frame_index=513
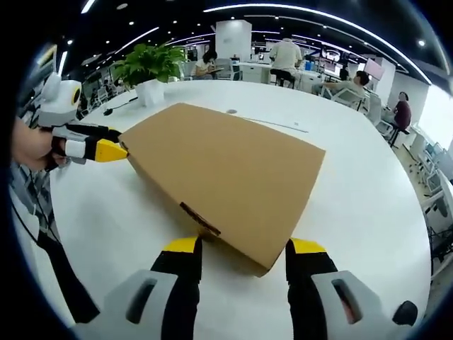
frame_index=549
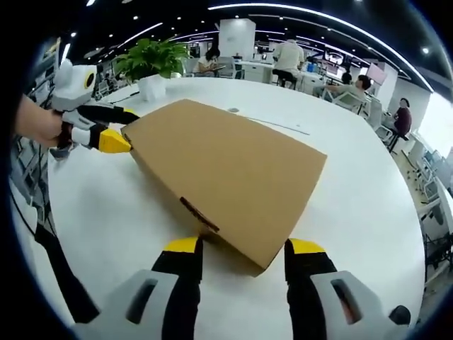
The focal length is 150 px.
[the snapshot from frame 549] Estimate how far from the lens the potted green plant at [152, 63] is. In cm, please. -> 42.4 centimeters
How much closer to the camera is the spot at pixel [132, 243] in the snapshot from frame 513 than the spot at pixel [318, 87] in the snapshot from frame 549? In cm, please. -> 191.8 centimeters
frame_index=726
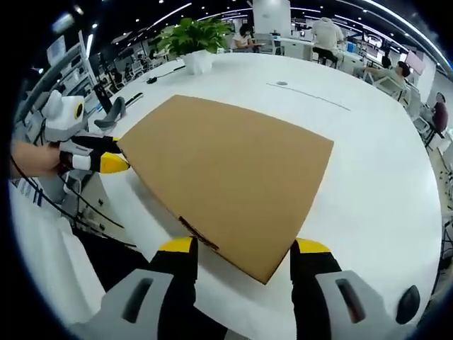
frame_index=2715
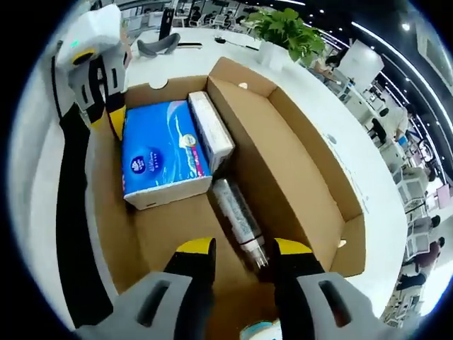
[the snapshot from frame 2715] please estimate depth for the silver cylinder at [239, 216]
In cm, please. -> 16.2 centimeters
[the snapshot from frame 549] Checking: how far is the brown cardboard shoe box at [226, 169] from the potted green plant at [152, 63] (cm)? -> 63.8 centimeters
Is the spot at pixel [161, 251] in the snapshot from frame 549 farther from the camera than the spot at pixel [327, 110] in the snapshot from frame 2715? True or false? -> false
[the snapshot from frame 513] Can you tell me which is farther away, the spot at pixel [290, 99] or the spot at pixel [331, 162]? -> the spot at pixel [290, 99]
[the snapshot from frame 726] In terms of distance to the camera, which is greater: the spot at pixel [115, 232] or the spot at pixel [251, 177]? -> the spot at pixel [115, 232]
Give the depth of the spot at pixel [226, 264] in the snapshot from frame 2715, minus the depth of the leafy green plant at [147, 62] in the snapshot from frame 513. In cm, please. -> -25.7 centimeters
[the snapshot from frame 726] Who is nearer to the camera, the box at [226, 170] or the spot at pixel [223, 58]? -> the box at [226, 170]
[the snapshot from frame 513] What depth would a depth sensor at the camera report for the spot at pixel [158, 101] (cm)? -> 59.6 centimeters
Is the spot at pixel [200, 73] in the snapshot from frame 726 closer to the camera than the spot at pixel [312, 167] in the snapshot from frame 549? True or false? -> false
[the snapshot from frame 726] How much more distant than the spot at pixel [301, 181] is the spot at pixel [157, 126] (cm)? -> 7.1 centimeters
